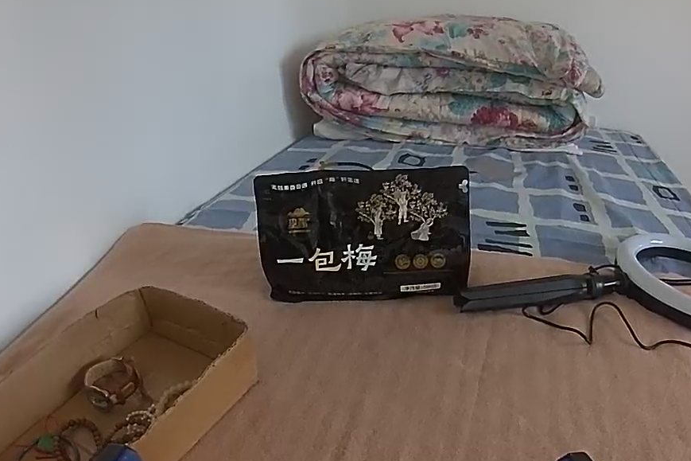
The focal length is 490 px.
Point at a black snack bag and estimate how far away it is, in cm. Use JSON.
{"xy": [344, 232], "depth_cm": 53.6}
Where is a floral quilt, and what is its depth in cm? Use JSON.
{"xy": [477, 81], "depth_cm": 105.3}
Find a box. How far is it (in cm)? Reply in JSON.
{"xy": [176, 340], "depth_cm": 50.3}
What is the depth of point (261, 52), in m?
1.026
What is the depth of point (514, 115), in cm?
107.2
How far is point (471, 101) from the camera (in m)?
1.094
